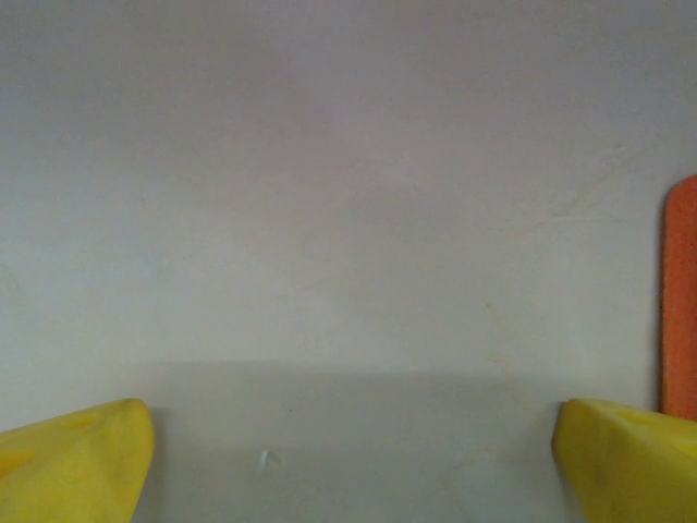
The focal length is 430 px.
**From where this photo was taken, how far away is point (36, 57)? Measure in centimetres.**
I'd say 9.8 centimetres.

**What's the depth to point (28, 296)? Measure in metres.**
The depth is 0.101 metres.

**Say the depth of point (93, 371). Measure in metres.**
I'd estimate 0.101 metres.

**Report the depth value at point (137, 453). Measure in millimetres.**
Estimated at 89 millimetres.

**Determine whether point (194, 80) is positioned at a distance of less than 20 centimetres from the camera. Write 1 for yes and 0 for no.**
1

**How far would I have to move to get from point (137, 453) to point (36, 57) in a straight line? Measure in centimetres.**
Somewhere around 9.2 centimetres.

